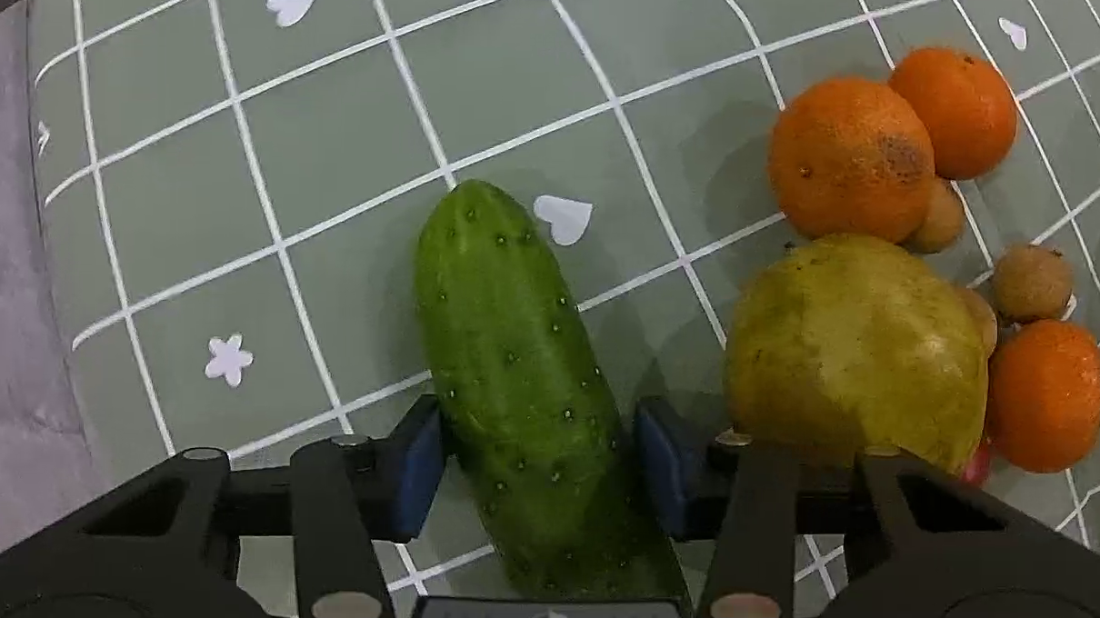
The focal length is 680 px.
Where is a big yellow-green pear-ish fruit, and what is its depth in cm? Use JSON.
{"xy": [850, 348], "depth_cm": 12.5}
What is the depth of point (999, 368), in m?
0.160
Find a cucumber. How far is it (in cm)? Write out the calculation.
Location: (522, 389)
Edges: (454, 436), (603, 378)
Size in the image = sqrt((603 - 454)^2 + (436 - 378)^2) = 160 px
True size ≈ 3.4 cm
Distance = focal length * true size / size in the image = 680 * 3.4 / 160 = 14.4 cm
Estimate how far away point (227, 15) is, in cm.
18.6
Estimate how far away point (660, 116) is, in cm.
18.9
